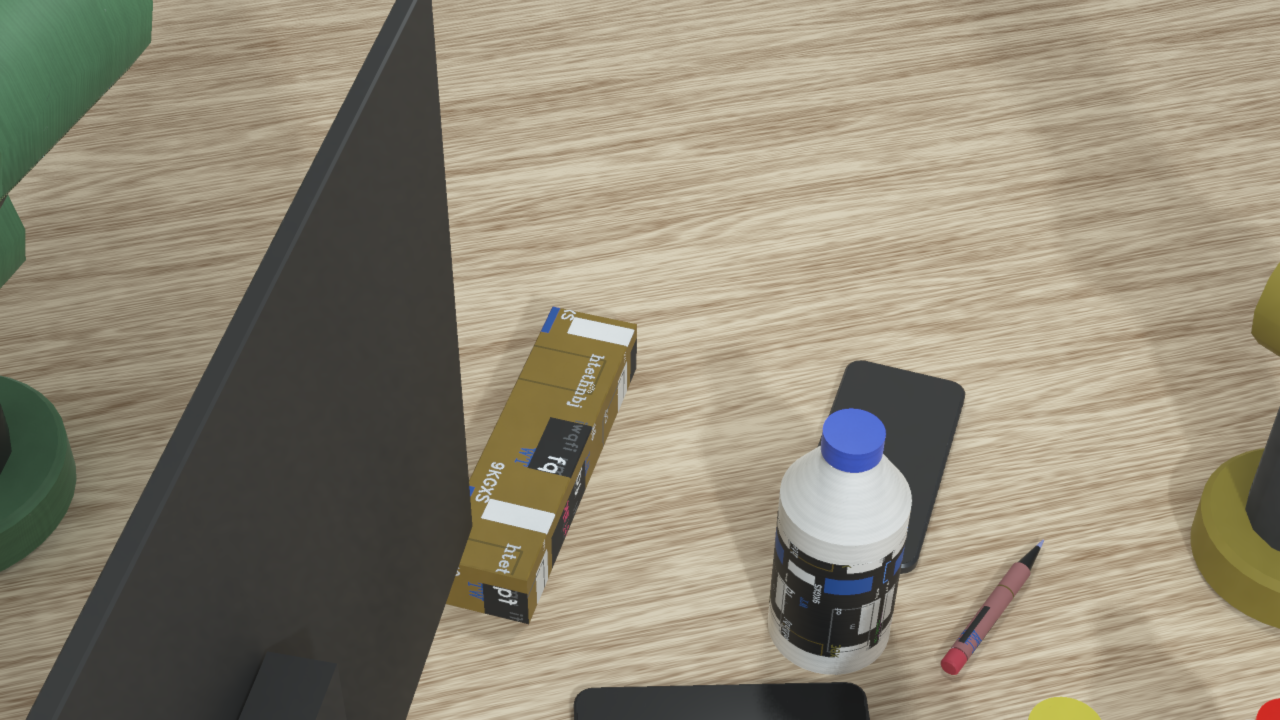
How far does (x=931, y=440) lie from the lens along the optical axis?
1.098m

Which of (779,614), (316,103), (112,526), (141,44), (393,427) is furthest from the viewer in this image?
(316,103)

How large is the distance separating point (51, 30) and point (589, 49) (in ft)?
2.116

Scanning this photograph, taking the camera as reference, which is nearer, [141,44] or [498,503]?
[141,44]

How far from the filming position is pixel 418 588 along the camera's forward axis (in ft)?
2.845

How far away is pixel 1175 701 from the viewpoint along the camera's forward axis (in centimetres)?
98.0

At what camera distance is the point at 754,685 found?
38.35 inches

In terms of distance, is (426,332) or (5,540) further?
(5,540)

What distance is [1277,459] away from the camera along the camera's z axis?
3.214 feet

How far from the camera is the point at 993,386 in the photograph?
3.743 ft

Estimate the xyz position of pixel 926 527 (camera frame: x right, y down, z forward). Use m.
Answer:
(0.158, 0.093, 1.053)

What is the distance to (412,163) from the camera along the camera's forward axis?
0.750m

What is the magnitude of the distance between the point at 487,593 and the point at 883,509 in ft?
0.723

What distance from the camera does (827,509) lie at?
36.02 inches

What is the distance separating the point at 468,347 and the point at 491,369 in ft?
0.079

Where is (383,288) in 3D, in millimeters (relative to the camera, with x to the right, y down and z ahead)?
(-99, -28, 735)

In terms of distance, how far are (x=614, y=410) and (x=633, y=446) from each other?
0.080 ft
